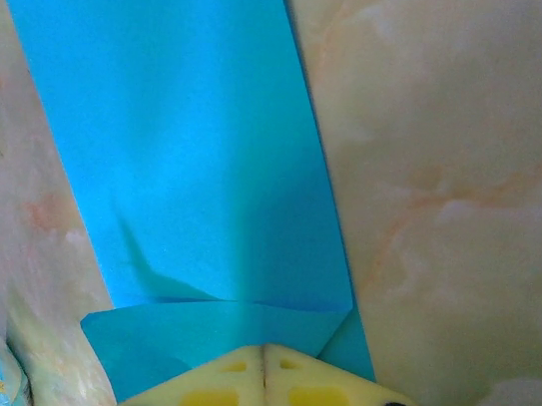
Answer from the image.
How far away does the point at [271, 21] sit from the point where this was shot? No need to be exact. 7 cm
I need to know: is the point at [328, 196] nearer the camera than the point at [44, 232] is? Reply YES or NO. YES
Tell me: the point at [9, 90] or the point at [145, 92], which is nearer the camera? The point at [145, 92]
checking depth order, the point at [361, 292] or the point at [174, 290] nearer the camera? The point at [361, 292]
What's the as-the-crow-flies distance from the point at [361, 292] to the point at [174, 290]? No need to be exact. 7 cm
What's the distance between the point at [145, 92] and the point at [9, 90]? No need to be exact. 10 cm
